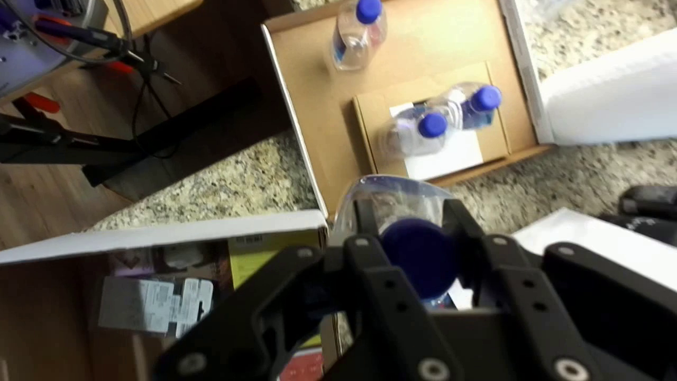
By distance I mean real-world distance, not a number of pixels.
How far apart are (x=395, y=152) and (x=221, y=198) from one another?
0.288 meters

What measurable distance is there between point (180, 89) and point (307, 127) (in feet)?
3.247

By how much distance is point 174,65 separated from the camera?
55.89 inches

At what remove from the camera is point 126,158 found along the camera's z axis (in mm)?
1249

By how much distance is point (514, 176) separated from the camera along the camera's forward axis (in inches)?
26.75

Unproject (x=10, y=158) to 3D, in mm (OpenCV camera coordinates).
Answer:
(-674, -67, 793)

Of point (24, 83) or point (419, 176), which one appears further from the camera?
point (419, 176)

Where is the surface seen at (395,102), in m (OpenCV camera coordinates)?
(0.088, -0.142, 0.623)

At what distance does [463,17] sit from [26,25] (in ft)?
2.003

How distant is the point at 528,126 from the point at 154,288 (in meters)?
0.670

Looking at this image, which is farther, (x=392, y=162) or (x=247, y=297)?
(x=392, y=162)

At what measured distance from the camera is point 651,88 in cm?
45.8

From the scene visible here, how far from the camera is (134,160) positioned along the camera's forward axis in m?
1.307

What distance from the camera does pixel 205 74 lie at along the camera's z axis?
1.430m

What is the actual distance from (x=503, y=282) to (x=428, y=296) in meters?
0.045

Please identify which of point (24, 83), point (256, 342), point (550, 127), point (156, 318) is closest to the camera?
point (256, 342)

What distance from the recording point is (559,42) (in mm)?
671

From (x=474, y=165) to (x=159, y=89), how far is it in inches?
47.81

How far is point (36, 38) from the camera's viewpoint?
472mm

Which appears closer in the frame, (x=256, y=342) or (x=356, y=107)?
(x=256, y=342)

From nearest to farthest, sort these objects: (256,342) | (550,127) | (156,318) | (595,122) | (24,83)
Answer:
(256,342)
(24,83)
(595,122)
(156,318)
(550,127)

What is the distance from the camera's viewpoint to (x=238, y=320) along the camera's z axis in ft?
0.304

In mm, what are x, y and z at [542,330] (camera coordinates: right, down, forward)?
(42, 29, 81)
